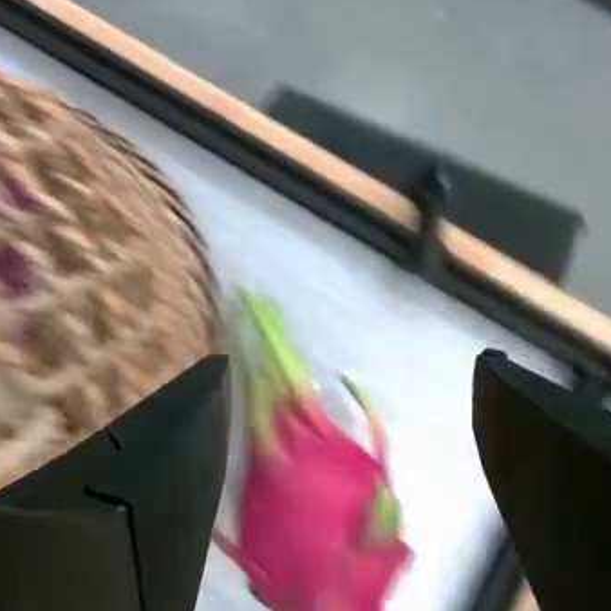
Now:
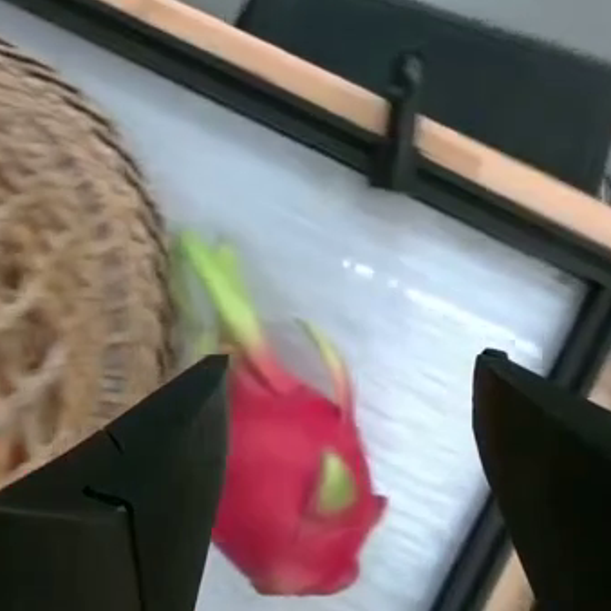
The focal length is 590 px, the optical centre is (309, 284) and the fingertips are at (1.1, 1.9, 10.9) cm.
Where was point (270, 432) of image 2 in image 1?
[319, 475]
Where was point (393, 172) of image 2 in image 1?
[422, 262]
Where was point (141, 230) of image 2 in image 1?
[196, 288]
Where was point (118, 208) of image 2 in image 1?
[175, 266]
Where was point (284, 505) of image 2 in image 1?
[331, 540]
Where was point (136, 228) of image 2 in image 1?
[190, 286]
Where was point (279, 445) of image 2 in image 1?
[326, 486]
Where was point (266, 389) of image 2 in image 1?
[315, 436]
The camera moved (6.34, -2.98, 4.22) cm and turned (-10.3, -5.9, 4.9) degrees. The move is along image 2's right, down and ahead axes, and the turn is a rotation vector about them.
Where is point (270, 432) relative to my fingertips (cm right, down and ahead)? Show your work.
Match in image 1: (319, 475)
Lens distortion: small
Without the rotation = (319, 475) rotated by (10.3, 5.9, -4.9) degrees = (390, 360)
Disparity in x = 390 − 270 = 120 px
Pixels from centre = 390 − 309 = 81 px
Depth = (focal length × move right − pixels from centre × move ahead) ÷ disparity = (590 × 6.34 − 81 × 4.22) ÷ 120 = (3740.6 − 341.82) ÷ 120 = 3398.78 ÷ 120 = 28.3 cm
Right of the camera = (x − centre x) × depth ÷ focal length = (270 − 309) × 28.3 ÷ 590 = -1.9 cm
Down from the camera = (y − centre y) × depth ÷ focal length = (432 − 284) × 28.3 ÷ 590 = 7.1 cm
Offset = (right, down, depth) − fingertips = (-1.9, 7.1, 28.3) − (1.1, 1.9, 10.9) = (-3.0, 5.2, 17.4) cm
Between the fingers? no
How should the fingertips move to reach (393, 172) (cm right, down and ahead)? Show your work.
Match in image 1: (422, 262)
Lens distortion: small
Without the rotation = (422, 262) rotated by (10.3, 5.9, -4.9) degrees = (483, 139)
Disparity in x = 483 − 393 = 90 px
Pixels from centre = 483 − 309 = 174 px
Depth = (focal length × move right − pixels from centre × move ahead) ÷ disparity = (590 × 6.34 − 174 × 4.22) ÷ 90 = (3740.6 − 734.28) ÷ 90 = 3006.32 ÷ 90 = 33.4 cm
Right of the camera = (x − centre x) × depth ÷ focal length = (393 − 309) × 33.4 ÷ 590 = 4.8 cm
Down from the camera = (y − centre y) × depth ÷ focal length = (172 − 284) × 33.4 ÷ 590 = -6.3 cm
Offset = (right, down, depth) − fingertips = (4.8, -6.3, 33.4) − (1.1, 1.9, 10.9) = (3.7, -8.2, 22.5) cm
Between the fingers? no
